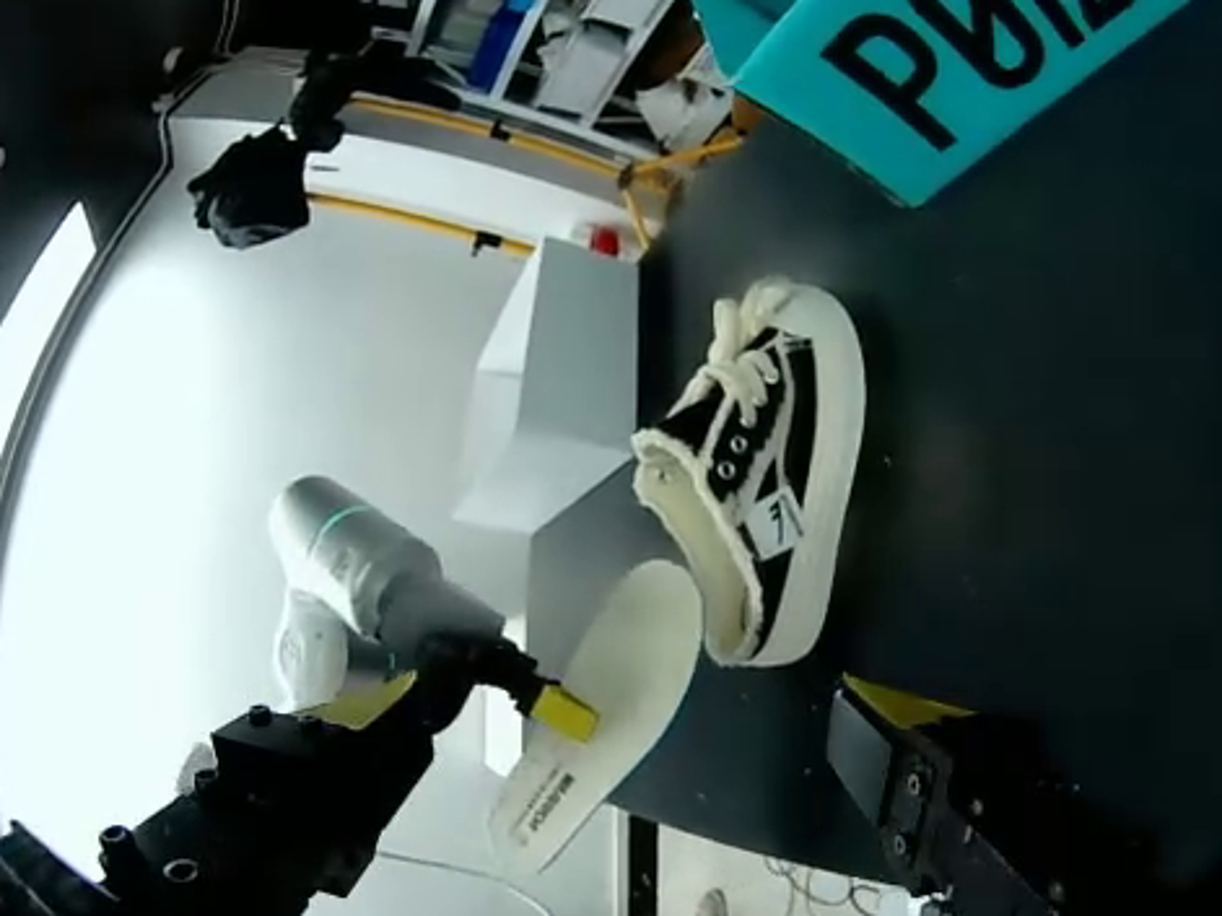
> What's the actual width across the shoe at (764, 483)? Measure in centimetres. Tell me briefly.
Close to 13 cm.
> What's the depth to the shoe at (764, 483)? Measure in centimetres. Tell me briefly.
About 31 cm from the camera.
